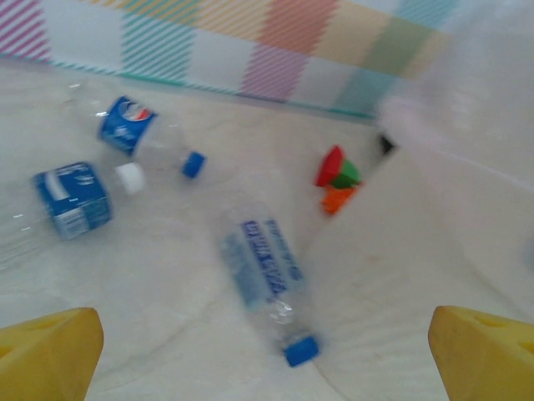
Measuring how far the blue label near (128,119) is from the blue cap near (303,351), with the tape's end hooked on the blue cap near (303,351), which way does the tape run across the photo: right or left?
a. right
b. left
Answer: b
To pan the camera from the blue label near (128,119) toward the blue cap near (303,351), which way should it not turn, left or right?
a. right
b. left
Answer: b
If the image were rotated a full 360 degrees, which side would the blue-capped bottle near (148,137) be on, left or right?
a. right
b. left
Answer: b
